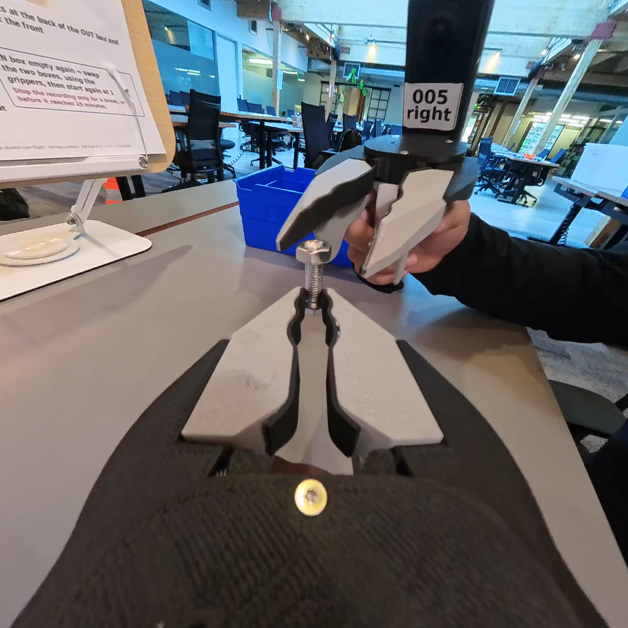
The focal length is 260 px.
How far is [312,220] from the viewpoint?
0.15 meters

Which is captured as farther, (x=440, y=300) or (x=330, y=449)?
(x=440, y=300)

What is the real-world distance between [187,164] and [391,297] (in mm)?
2998

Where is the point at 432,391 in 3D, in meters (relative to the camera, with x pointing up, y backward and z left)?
(-0.022, -0.076, -0.034)

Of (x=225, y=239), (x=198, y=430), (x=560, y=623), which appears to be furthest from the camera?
(x=225, y=239)

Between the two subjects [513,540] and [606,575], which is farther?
[606,575]

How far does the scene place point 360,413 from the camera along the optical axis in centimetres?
6.9

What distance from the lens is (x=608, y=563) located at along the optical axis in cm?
15.6

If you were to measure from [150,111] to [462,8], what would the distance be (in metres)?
0.35

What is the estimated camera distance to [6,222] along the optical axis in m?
1.89

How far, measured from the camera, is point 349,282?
39.1 centimetres

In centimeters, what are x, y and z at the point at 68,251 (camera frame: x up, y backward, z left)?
(8.4, -35.0, 32.6)

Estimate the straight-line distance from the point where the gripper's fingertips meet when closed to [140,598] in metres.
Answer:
0.13

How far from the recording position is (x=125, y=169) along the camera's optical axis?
0.997ft

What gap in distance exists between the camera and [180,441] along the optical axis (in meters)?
0.06

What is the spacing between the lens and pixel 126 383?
213 millimetres

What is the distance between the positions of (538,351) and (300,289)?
197.8cm

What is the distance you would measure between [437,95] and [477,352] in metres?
0.25

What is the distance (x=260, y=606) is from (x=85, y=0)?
18.28 inches

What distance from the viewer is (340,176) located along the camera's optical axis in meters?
0.17

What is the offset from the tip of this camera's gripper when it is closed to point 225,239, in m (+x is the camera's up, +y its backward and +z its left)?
(0.115, -0.308, 0.154)

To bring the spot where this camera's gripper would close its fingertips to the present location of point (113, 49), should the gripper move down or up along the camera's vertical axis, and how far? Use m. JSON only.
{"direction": "up", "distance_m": 0.272}

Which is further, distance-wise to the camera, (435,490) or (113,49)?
(113,49)

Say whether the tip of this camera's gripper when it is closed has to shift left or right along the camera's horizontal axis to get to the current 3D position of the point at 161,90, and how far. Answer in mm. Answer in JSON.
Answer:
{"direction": "left", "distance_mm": 197}

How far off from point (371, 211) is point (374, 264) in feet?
0.38

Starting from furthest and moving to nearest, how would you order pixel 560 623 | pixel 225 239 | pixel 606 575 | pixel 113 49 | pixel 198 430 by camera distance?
pixel 225 239, pixel 113 49, pixel 606 575, pixel 198 430, pixel 560 623

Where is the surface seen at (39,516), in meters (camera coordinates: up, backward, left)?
(-0.110, -0.142, 0.148)
